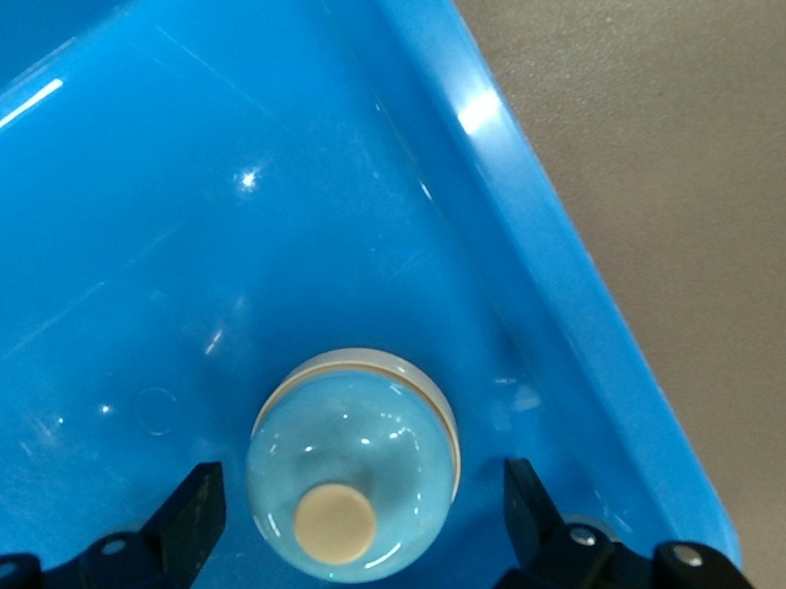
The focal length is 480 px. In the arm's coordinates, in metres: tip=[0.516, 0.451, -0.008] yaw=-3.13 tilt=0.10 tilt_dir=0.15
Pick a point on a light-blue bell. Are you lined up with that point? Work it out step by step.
Light-blue bell: at (354, 477)
Spot straight below the gripper: (364, 469)
Error right in the picture ≈ 0.006 m (measured in the arm's xy plane; from this camera angle, the point appears left of the landing spot)
Error up in the picture ≈ 0.024 m
Picture right, in the arm's axes = (cos(yaw), sin(yaw)) = (cos(-3.13), sin(-3.13)) = (-1.000, -0.012)
Picture up, in the arm's axes = (-sin(yaw), cos(yaw)) = (0.012, -1.000)
Move = error right × picture right + error up × picture up = 0.006 × (-1.000, -0.012) + 0.024 × (0.012, -1.000) = (-0.006, -0.024) m
Goal = tip + move = (0.516, 0.451) + (-0.006, -0.024) = (0.510, 0.427) m
Length of the move = √((-0.006)² + (-0.024)²) = 0.025 m
Lined up (within 0.02 m)? 0.025 ≥ 0.02, so no
